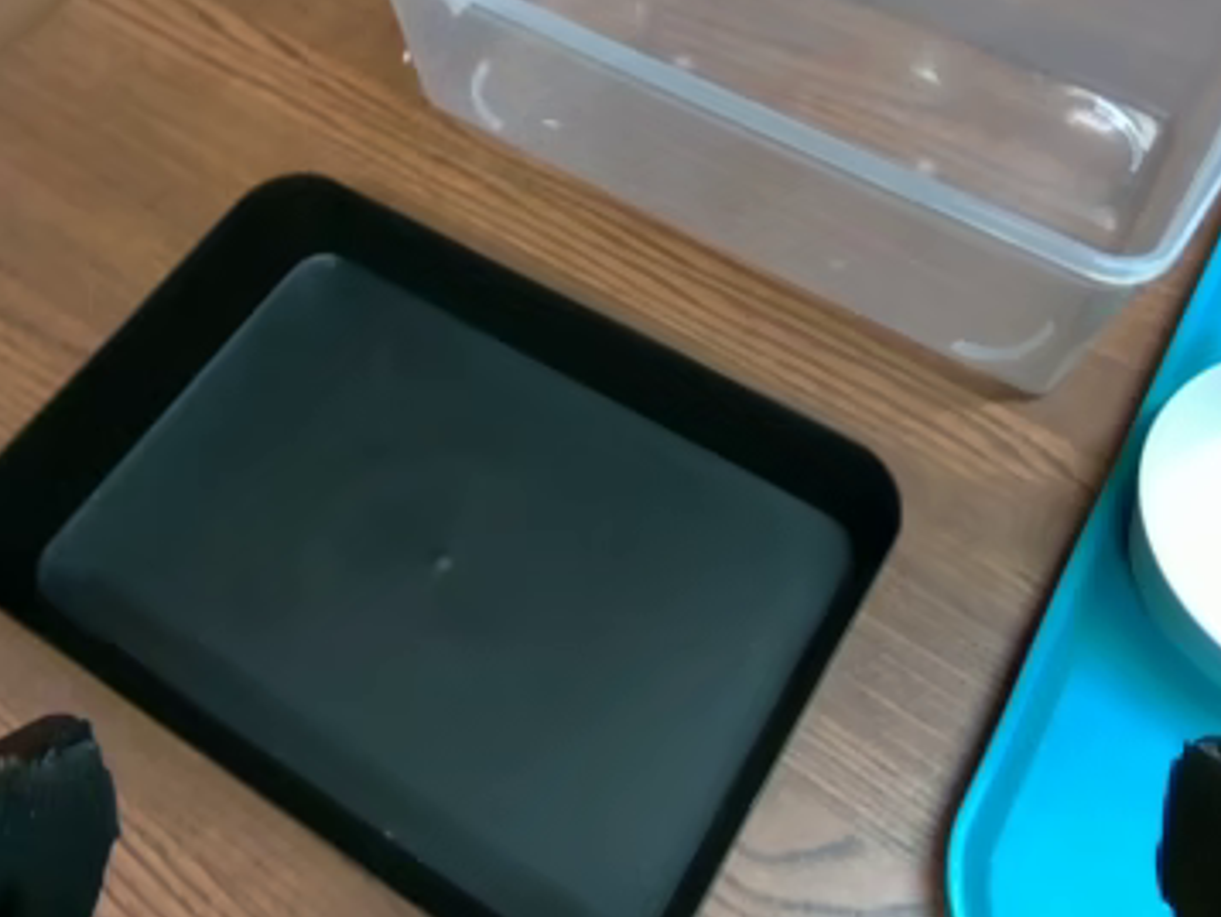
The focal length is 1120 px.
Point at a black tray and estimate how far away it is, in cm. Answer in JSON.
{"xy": [456, 556], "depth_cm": 39.0}
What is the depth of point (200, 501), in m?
0.404
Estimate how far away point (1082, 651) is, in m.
0.364
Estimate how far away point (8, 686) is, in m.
0.374
